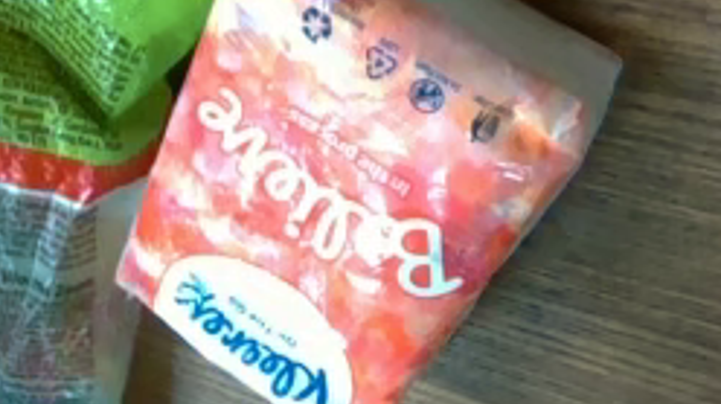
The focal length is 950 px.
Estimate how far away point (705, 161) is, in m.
0.136
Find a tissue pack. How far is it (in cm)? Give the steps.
Location: (350, 170)
Edge pixels: (187, 76), (500, 266)
Size in pixels = √((500 − 187)² + (266 − 76)²) = 366 px
Physical size ≈ 5.2 cm
Distance from the camera = focal length × physical size / size in pixels = 950 × 5.2 / 366 = 13.5 cm
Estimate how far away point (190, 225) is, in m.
0.146
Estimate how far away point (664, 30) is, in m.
0.132
